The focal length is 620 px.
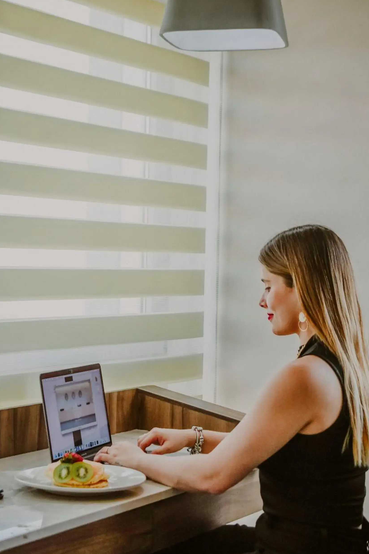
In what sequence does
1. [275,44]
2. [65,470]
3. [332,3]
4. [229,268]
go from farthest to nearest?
1. [229,268]
2. [332,3]
3. [275,44]
4. [65,470]

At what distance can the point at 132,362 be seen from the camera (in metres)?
2.07

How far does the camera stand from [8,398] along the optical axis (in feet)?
5.86

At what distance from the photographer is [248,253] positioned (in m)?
2.24

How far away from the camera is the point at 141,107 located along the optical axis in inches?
81.5

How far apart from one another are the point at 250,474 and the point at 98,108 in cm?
124

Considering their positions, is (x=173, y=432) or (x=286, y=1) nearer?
(x=173, y=432)

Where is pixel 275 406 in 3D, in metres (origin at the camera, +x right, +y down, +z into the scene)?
(0.18, 0.26, 1.24)

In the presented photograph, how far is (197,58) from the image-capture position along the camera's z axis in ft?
7.37

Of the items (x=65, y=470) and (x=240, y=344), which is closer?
(x=65, y=470)

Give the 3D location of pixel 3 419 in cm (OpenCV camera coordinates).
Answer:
(-48, 38, 166)

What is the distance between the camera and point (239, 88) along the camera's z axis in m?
2.27

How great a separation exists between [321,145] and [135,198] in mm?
630

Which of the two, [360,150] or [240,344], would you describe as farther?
[240,344]

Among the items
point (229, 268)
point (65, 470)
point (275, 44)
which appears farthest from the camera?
point (229, 268)

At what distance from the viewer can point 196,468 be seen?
133cm

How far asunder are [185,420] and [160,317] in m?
0.43

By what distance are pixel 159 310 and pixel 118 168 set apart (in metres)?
0.52

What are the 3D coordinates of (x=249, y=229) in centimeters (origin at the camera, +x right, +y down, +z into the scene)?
(24, -17, 223)

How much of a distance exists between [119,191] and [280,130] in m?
0.59

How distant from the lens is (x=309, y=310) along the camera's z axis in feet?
4.43

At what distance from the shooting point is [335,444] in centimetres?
125

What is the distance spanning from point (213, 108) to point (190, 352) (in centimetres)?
92
